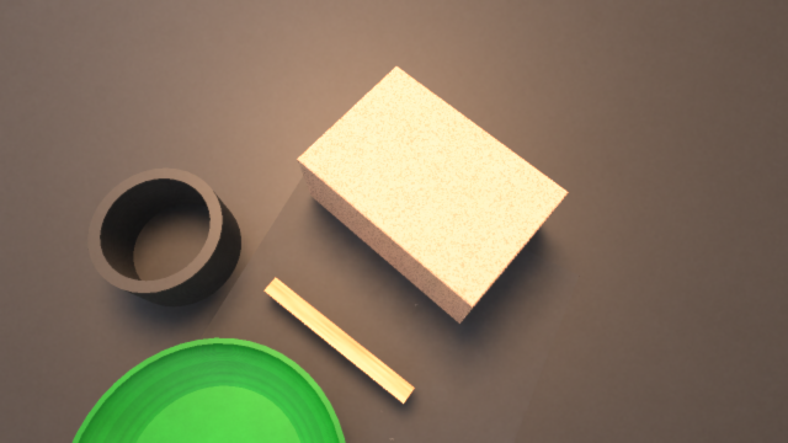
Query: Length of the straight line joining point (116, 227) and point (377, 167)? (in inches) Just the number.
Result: 7.8
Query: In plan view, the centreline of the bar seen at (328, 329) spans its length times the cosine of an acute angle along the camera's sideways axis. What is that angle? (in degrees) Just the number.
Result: 37
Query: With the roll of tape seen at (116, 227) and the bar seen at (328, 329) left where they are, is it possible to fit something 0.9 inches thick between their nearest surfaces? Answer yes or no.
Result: Yes.
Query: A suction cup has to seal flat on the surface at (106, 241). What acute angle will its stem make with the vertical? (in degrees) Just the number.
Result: 89
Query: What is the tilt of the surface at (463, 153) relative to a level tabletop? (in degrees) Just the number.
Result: 0
